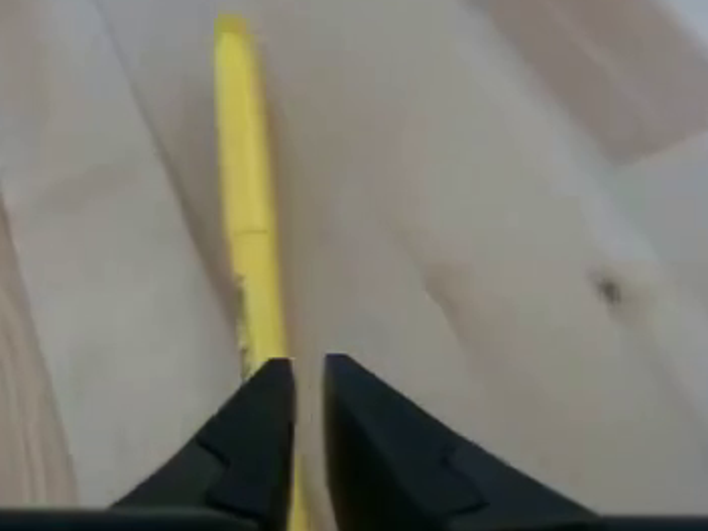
* **greater camera distance (the point at (297, 368), the point at (218, 43)):** the point at (218, 43)
* **depth of the point at (237, 204):** 6.0 inches
* **front-most of the point at (97, 37), the point at (372, 198):** the point at (372, 198)
